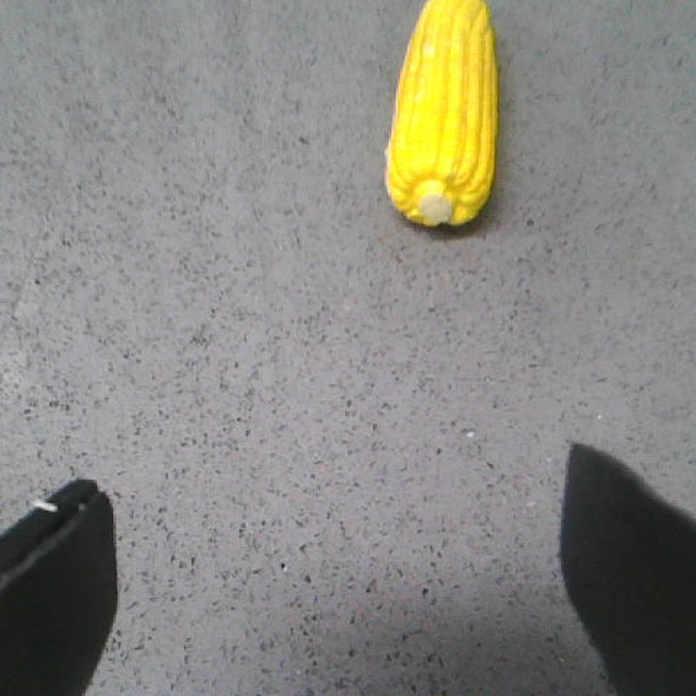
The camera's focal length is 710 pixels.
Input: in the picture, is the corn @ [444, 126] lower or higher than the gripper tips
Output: Higher
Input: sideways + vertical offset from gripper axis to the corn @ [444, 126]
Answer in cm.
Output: Right: 4.7 cm and up: 4.4 cm
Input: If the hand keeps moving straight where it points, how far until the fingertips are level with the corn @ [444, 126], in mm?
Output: 237 mm
